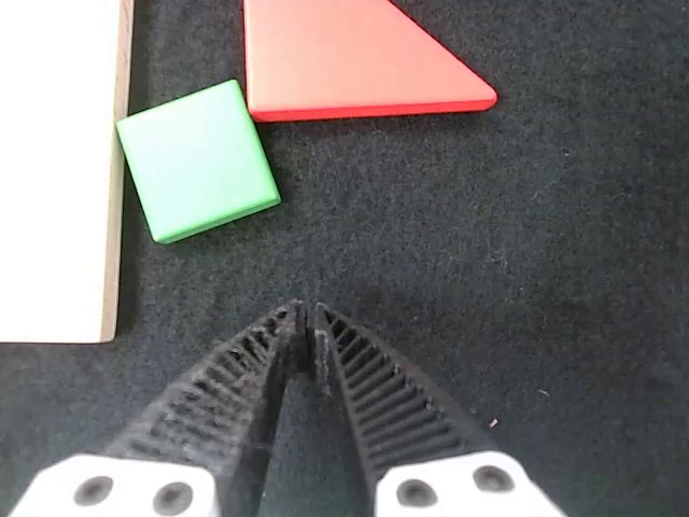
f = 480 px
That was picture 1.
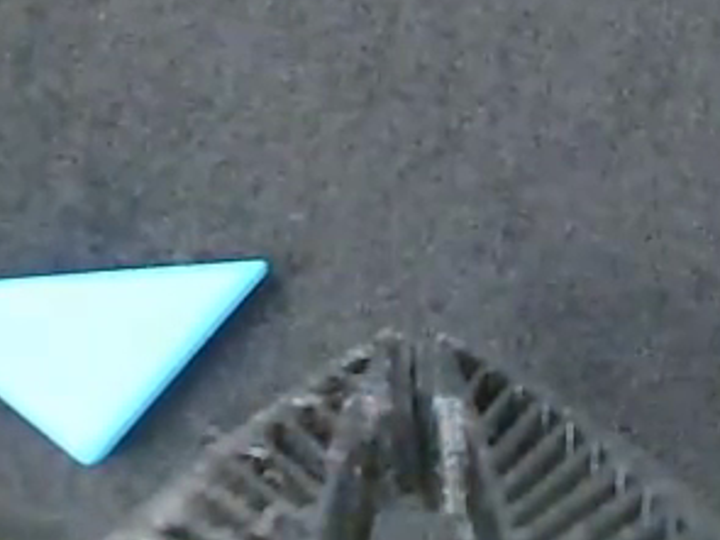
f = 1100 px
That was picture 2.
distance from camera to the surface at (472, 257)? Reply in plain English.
Roughly 15.9 centimeters from the viewpoint.

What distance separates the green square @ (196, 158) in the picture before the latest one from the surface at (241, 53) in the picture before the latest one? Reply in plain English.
Roughly 3.9 centimeters.

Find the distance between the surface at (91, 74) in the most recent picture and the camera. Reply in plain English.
The depth is 16.2 centimeters.

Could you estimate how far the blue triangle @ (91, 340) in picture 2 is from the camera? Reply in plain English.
Looks like 15.1 centimeters.

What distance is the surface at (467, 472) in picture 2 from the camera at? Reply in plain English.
Somewhere near 11.3 centimeters.

